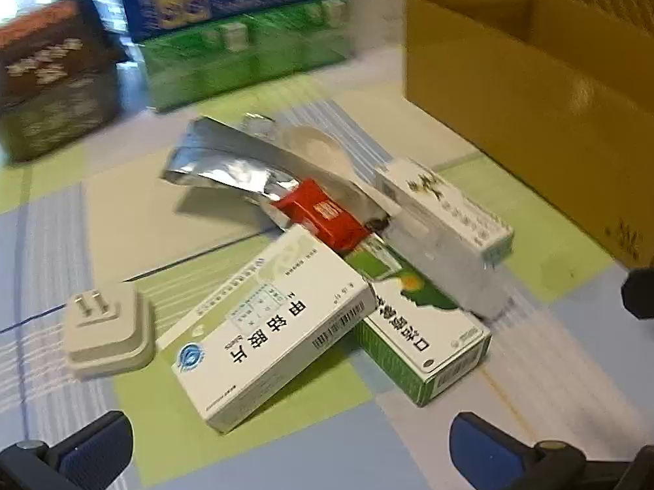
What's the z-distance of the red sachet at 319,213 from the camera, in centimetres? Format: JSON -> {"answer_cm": 33.3}
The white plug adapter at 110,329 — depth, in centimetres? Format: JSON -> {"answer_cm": 31.3}
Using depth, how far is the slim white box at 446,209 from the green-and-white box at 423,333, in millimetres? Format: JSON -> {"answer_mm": 127}
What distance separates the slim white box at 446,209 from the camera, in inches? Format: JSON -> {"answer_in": 14.2}
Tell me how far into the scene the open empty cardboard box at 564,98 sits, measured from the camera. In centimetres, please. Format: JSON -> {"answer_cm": 31.8}
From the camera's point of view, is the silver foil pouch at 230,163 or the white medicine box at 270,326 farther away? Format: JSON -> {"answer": "silver foil pouch"}
